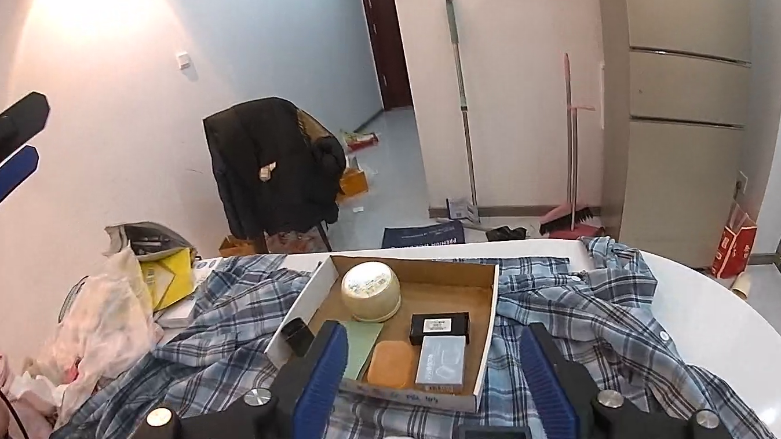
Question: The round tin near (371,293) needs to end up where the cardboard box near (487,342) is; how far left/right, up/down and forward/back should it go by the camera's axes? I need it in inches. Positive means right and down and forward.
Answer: [5, 2, -3]

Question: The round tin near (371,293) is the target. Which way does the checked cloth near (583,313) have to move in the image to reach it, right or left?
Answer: left

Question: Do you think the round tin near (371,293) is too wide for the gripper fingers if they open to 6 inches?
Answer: nope

